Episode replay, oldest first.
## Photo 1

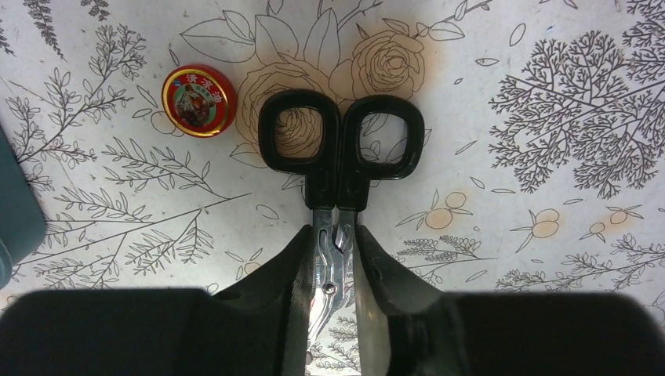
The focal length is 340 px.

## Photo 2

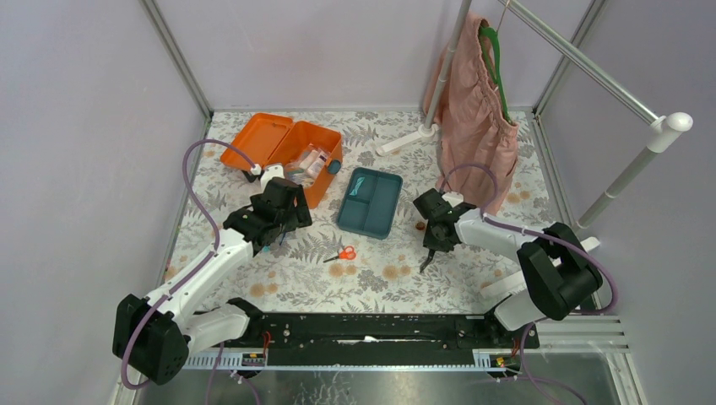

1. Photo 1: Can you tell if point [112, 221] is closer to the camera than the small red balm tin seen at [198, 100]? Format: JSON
{"result": false}
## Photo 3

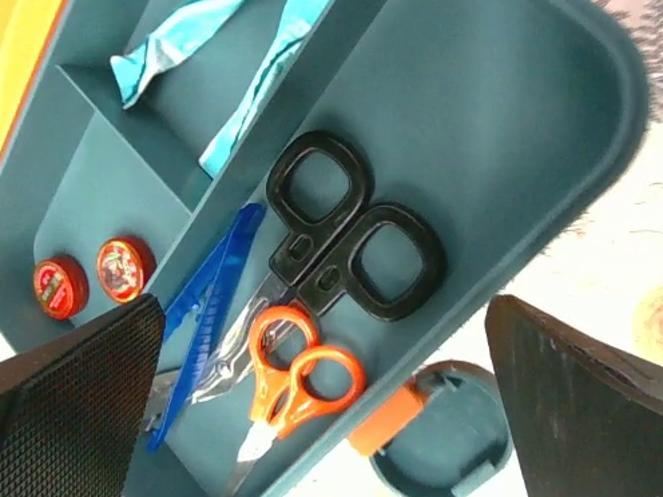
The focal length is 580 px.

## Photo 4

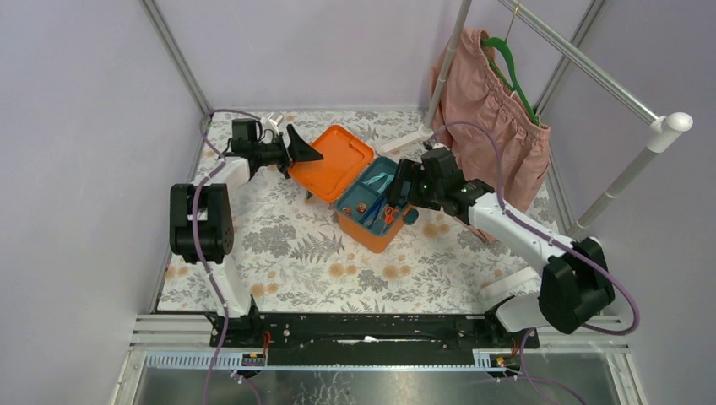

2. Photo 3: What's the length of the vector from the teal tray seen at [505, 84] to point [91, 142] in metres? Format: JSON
{"result_m": 0.155}
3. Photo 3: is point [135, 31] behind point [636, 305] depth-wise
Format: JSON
{"result": false}
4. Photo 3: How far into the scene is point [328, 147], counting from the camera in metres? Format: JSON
{"result_m": 0.170}
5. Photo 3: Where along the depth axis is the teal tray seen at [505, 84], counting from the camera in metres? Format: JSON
{"result_m": 0.150}
